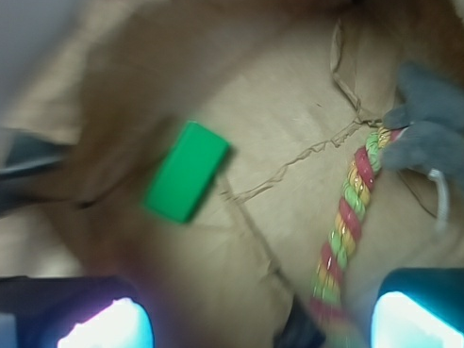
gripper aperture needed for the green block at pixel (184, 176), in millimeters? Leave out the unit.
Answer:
30
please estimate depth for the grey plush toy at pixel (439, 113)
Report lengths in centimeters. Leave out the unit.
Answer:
15.6
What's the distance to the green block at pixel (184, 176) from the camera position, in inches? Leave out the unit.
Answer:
7.5
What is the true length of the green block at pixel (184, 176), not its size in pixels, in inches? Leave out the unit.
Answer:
2.4
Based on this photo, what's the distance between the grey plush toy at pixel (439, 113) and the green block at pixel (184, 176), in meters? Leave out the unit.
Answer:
0.146
